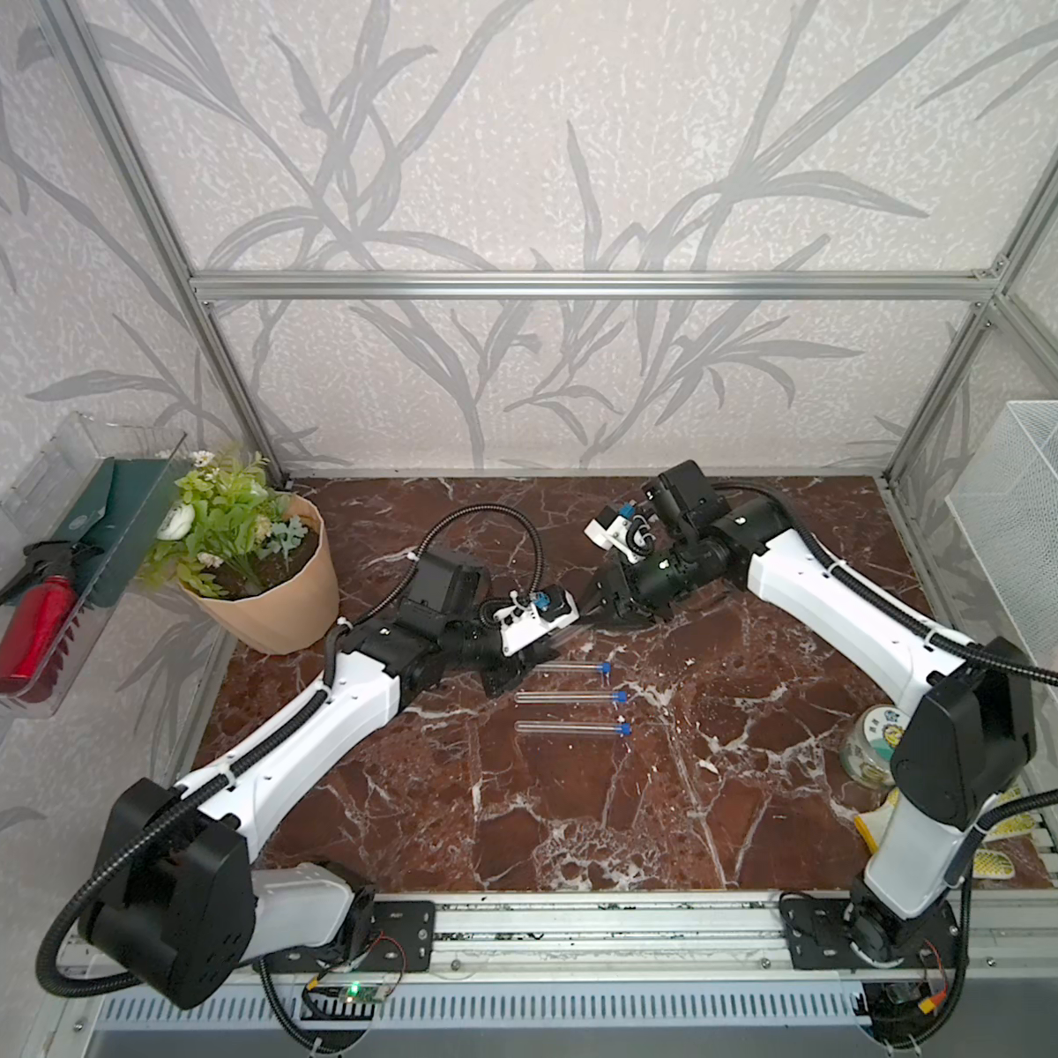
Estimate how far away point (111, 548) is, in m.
0.650
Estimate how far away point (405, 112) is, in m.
0.809
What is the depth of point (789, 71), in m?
0.776
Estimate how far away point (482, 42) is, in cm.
75.3
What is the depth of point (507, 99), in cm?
79.7
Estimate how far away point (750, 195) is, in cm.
88.7
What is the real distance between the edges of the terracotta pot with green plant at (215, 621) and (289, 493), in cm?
19.9
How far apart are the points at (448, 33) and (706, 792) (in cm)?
98.0
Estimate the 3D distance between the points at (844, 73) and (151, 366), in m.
0.978
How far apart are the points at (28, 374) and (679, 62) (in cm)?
81.5
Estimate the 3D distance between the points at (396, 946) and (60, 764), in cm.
43.7
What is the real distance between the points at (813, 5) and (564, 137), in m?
0.309
